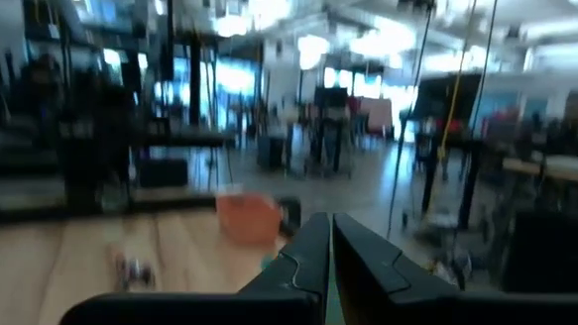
In this image, the depth of the spot at 355,123 is roughly 4.17 metres.
In this image, the depth of the spot at 306,101 is roughly 4.58 metres.
In this image, the depth of the spot at 327,106 is roughly 4.21 metres.
In this image, the depth of the spot at 441,185 is roughly 3.24 metres.
In this image, the depth of the spot at 2,273 is roughly 0.45 metres.
In this image, the depth of the spot at 483,50 is roughly 3.63 metres.
